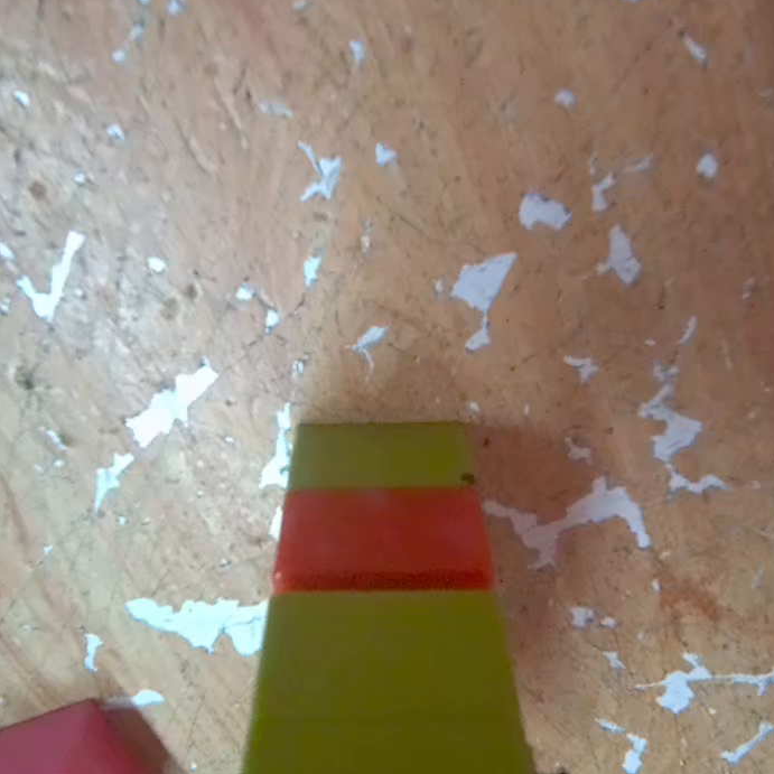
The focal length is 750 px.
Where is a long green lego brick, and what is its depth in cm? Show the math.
Pixel: (339, 453)
Opposite edges: (292, 458), (471, 453)
Size in pixels = sqrt((471 - 292)^2 + (458 - 453)^2) = 179 px
True size: about 3.1 cm
Distance from the camera = focal length * true size / size in pixels = 750 * 3.1 / 179 = 13.0 cm
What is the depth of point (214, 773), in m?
0.180
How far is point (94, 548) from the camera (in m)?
0.150
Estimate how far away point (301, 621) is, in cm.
9.8
